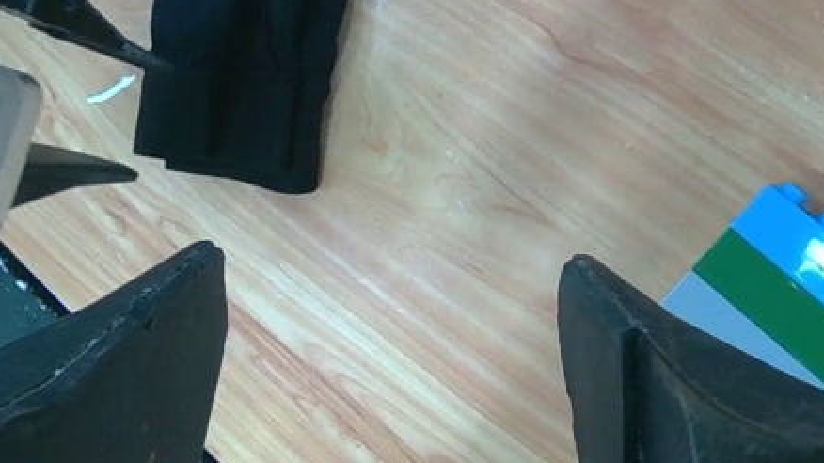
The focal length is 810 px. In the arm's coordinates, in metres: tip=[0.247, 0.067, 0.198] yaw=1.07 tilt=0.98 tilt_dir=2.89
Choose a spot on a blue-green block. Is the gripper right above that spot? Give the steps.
Blue-green block: at (809, 294)
Where the gripper would land: (574, 235)
Error right in the image ~ 0.083 m
Error up in the image ~ -0.018 m
Image right, in the arm's axes = (cos(yaw), sin(yaw)) = (cos(1.07), sin(1.07)) = (0.480, 0.877)
Image up, in the arm's axes = (-sin(yaw), cos(yaw)) = (-0.877, 0.480)
Move = error right * image right + error up * image up = 0.083 * (0.480, 0.877) + (-0.018) * (-0.877, 0.480) = (0.056, 0.064) m
Target = tip + move = (0.247, 0.067) + (0.056, 0.064) = (0.303, 0.131) m
Length of the move = sqrt(0.056**2 + 0.064**2) = 0.085 m
Lined up (within 0.02 m)? 0.085 >= 0.02, so no
